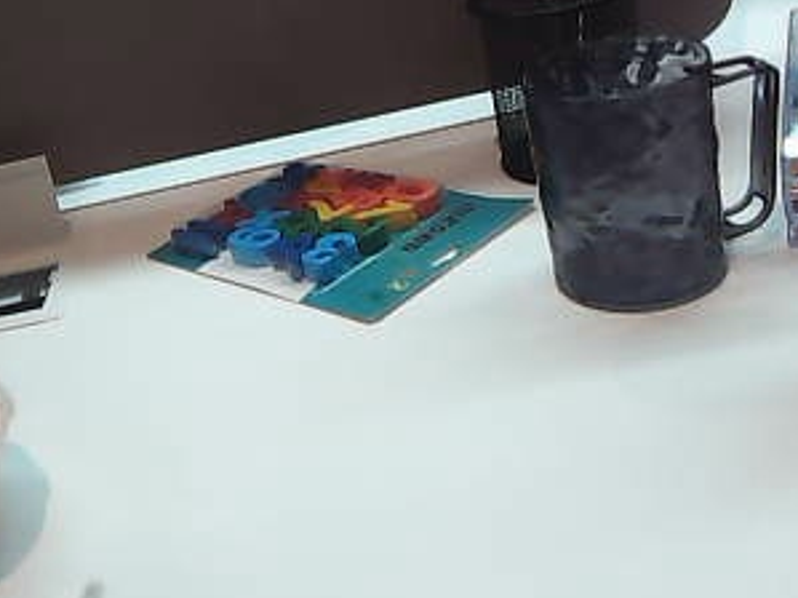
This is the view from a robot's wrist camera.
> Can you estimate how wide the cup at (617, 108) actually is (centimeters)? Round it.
11cm
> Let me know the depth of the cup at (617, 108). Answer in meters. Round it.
0.48m
